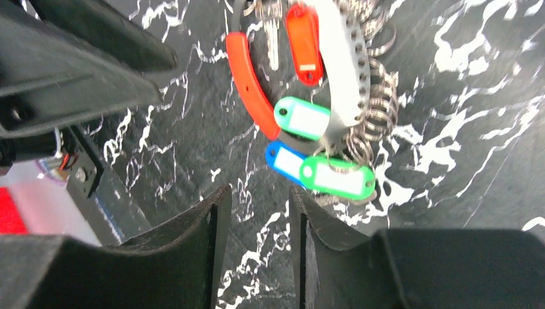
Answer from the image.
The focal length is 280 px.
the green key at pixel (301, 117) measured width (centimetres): 2.2
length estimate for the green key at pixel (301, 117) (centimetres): 3.7
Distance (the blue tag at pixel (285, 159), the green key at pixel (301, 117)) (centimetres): 3.7
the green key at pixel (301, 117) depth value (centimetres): 18.4
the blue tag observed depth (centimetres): 20.6
